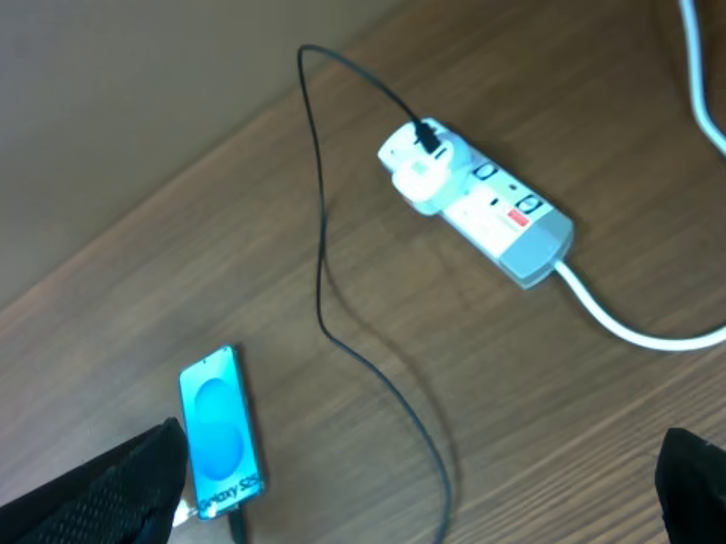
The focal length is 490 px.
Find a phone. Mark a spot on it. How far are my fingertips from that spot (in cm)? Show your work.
Where the fingertips would meet: at (420, 450), depth ≈ 9.5 cm
Phone: at (230, 482), depth ≈ 42.3 cm
Ahead = object depth − fingertip depth = 42.3 − 9.5 = 32.8 cm
Right of the fingertips ≈ -16.5 cm
Down from the fingertips ≈ 14.9 cm
Straight-line distance = √(ahead² + right² + down²) = √(32.8² + (-16.5)² + 14.9²) = 39.6 cm
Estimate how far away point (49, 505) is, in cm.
6.3
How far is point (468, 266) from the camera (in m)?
0.433
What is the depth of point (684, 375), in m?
0.343
